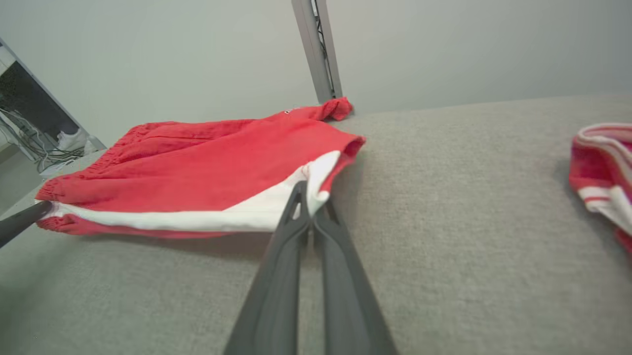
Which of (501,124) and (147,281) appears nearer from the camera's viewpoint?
(147,281)

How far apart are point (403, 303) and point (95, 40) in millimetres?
928

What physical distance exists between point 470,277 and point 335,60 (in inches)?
19.77

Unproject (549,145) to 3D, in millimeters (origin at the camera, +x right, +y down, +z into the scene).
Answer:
(185, -22, 181)

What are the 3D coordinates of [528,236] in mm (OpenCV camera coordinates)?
(121, 36, 131)

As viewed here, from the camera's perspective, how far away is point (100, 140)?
37.84 inches

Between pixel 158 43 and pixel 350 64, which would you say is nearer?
pixel 350 64

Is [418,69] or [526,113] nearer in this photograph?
[526,113]

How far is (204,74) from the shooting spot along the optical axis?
0.623 metres

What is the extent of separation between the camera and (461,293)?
11.9 cm

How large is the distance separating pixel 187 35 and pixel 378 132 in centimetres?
55.6

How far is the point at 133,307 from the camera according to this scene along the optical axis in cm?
16.1

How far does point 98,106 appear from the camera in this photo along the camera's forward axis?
0.816 meters

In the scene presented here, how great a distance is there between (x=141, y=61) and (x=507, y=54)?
86.2 cm

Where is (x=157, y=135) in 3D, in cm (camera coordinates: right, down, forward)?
(-19.3, -4.8, 29.3)

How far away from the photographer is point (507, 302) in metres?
0.111

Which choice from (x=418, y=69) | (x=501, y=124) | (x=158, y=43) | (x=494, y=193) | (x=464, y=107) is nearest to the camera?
(x=494, y=193)

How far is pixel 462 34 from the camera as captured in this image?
1.405 feet

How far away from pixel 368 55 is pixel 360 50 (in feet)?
0.065

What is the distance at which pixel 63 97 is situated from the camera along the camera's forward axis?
83.6cm

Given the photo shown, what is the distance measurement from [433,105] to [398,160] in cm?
40.2

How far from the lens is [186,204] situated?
0.648 ft

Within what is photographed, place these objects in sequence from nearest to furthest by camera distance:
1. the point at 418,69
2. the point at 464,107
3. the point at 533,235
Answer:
the point at 533,235
the point at 464,107
the point at 418,69
